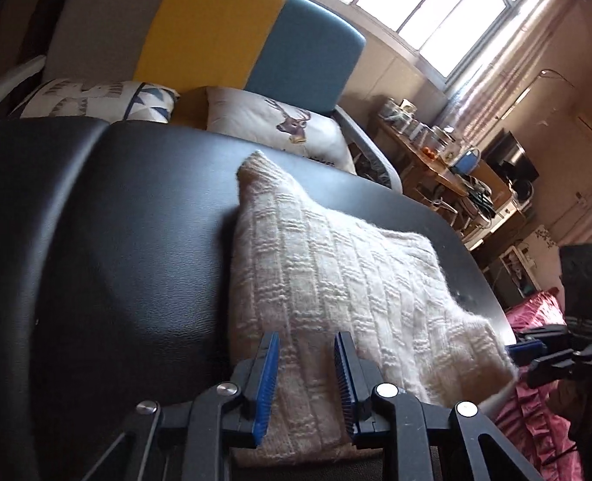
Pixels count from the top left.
What's the depth to the spot at (99, 354) (centimeters)? Roughly is fine. Tell me briefly.
Answer: Close to 14 cm.
The spot at (143, 138) or the spot at (260, 407), farther from camera? Tell me briefly.
Answer: The spot at (143, 138) is deeper.
Distance of the spot at (285, 67) from the lens (centimeters)? Roughly is fine. Tell me briefly.
Answer: The depth is 82 cm.
